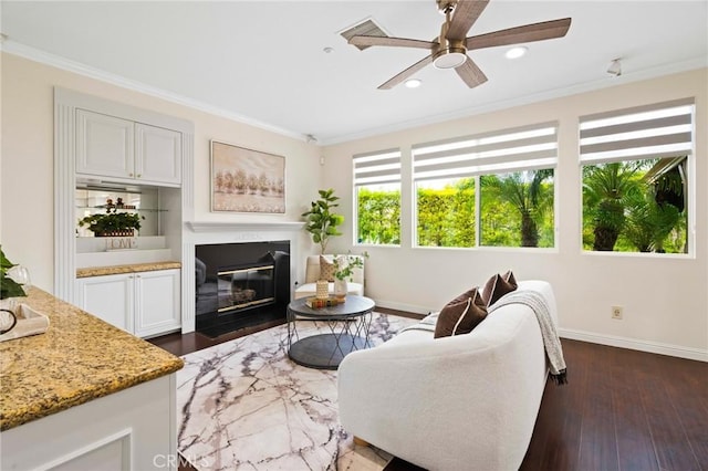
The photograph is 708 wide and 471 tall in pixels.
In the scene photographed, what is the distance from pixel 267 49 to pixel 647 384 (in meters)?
4.07

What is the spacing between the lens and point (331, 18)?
237 cm

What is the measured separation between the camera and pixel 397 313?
4.58m

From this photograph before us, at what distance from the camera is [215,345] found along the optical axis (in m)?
3.36

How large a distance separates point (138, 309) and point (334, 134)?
3.57m

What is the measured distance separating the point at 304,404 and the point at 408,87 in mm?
3140

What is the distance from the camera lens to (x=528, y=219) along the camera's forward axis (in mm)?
3939

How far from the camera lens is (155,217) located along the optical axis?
159 inches

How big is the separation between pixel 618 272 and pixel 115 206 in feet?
17.7

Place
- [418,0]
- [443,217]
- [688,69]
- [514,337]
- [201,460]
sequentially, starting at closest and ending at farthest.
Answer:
[514,337] < [201,460] < [418,0] < [688,69] < [443,217]

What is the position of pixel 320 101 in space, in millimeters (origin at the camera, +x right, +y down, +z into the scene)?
(-398, -1585, 3881)

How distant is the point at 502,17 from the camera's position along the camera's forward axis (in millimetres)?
2346

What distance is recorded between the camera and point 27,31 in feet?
8.36

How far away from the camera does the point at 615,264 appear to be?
3355 millimetres

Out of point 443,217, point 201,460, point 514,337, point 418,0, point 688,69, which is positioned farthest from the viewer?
point 443,217

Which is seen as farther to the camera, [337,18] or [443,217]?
[443,217]

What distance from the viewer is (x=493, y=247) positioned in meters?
4.11

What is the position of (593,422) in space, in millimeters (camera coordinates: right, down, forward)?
(1507, 1180, 2070)

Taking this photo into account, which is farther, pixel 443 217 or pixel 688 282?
pixel 443 217

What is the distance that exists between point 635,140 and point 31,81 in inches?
221

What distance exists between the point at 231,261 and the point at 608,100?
15.3 feet

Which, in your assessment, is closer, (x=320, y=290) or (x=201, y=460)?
(x=201, y=460)

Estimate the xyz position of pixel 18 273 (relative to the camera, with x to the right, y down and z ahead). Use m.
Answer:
(-1.43, 0.16, 1.40)
